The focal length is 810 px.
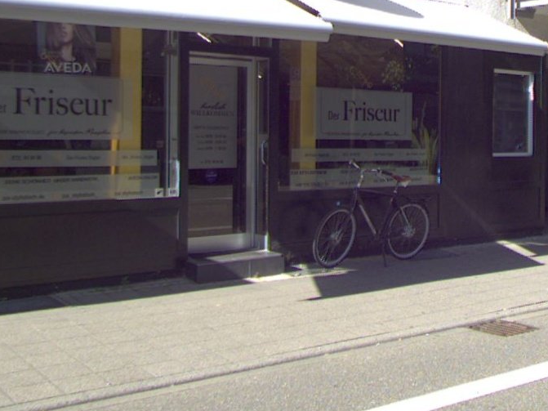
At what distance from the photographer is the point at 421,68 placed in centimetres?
1050

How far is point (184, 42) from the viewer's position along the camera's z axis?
330 inches

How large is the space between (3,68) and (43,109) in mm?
487

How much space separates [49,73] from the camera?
303 inches

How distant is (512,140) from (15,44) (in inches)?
277

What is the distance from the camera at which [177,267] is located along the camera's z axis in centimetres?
851

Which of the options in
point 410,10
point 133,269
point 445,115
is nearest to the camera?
point 133,269

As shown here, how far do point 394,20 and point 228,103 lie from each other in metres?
2.21

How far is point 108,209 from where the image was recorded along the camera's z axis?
316 inches

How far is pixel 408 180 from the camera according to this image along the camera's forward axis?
9554 mm

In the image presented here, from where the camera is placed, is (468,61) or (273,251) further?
(468,61)

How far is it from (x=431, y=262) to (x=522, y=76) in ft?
12.0

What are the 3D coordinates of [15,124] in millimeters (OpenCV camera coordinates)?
(-2304, -709, 7563)

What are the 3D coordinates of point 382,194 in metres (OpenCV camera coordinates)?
(1.33, -0.13, 9.85)

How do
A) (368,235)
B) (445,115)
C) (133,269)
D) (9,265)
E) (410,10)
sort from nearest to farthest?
(9,265) → (133,269) → (410,10) → (368,235) → (445,115)

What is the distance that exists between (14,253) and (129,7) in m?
2.72

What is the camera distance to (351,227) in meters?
9.50

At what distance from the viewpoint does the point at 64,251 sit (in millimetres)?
7829

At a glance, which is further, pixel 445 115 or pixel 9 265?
pixel 445 115

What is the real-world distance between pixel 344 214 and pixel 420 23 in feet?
7.55

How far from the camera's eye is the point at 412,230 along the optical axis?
967 cm

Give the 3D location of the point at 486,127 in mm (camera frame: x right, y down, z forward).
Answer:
(2930, -1032, 10905)

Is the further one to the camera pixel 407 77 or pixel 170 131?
pixel 407 77
